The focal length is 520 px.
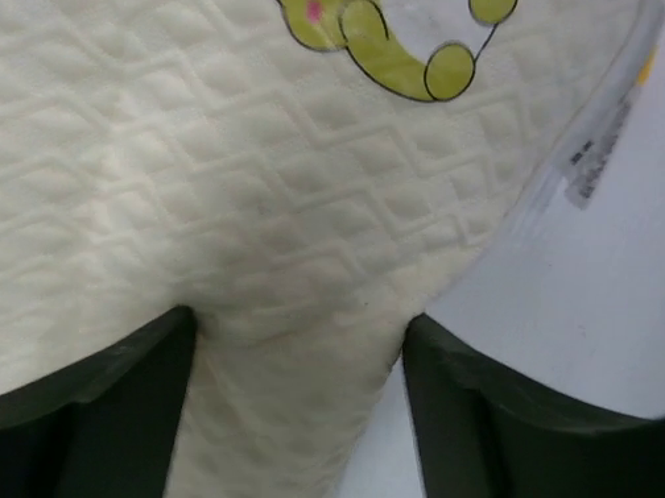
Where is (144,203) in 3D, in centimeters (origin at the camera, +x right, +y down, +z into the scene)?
(-4.6, -1.1, 12.6)

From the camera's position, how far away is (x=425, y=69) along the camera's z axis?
117 millimetres

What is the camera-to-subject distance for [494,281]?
239mm

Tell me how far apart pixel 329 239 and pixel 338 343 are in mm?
31

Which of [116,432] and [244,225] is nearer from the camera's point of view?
[116,432]

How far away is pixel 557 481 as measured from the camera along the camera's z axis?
0.06 metres

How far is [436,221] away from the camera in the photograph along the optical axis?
13.3 cm

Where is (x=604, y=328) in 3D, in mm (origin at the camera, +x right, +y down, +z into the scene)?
(130, 38, 248)

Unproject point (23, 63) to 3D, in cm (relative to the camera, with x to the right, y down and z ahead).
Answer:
(-6.8, -4.1, 11.1)

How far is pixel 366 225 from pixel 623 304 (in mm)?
178

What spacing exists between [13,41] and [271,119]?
5.8cm

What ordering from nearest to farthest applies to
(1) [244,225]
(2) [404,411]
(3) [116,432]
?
1. (3) [116,432]
2. (1) [244,225]
3. (2) [404,411]

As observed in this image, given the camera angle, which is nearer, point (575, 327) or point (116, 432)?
point (116, 432)

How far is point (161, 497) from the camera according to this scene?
0.12m

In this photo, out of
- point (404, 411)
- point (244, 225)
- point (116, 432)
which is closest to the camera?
point (116, 432)

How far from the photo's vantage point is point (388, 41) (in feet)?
0.37

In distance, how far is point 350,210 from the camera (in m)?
0.13

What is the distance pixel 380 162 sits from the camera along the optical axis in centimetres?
12.4

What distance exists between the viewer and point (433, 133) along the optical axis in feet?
0.40

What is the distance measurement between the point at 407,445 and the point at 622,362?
112mm

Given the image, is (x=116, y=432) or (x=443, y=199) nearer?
(x=116, y=432)

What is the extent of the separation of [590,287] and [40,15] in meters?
0.24

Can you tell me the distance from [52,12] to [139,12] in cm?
1.8
